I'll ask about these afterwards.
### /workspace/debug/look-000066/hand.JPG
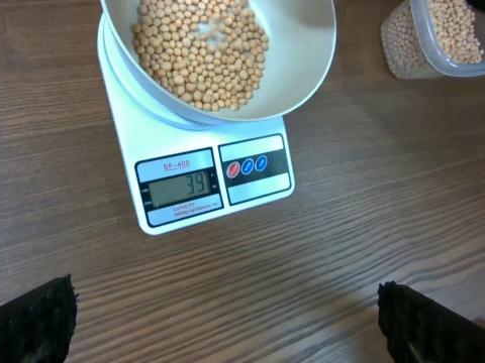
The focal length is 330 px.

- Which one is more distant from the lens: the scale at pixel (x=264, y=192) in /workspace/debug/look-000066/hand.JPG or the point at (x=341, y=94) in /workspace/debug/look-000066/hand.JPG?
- the point at (x=341, y=94) in /workspace/debug/look-000066/hand.JPG
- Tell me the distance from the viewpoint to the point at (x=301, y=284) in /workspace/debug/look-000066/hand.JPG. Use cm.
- approx. 33.3 centimeters
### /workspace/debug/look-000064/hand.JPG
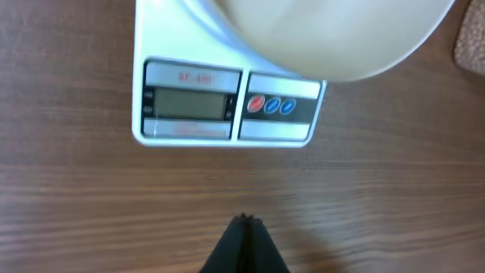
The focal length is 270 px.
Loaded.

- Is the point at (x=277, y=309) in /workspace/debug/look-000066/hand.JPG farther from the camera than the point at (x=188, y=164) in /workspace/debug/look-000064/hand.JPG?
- yes
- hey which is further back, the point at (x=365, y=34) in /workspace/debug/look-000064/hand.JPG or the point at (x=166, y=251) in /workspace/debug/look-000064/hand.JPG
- the point at (x=166, y=251) in /workspace/debug/look-000064/hand.JPG
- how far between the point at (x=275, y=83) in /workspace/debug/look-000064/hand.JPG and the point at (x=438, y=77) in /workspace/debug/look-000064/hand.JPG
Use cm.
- approx. 22.5 centimeters
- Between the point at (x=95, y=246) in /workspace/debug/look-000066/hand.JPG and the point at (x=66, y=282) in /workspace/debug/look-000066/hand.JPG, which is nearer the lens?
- the point at (x=66, y=282) in /workspace/debug/look-000066/hand.JPG
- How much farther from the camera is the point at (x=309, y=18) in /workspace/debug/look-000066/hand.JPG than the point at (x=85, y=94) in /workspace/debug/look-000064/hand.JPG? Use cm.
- 8.1 centimeters
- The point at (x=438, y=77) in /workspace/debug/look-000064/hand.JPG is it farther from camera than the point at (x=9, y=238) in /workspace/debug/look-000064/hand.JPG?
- yes
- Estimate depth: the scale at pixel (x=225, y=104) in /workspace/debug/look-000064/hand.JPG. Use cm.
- approx. 20.1 centimeters
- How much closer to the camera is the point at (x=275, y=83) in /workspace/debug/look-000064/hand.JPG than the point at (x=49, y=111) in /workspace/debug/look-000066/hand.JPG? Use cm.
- 5.1 centimeters
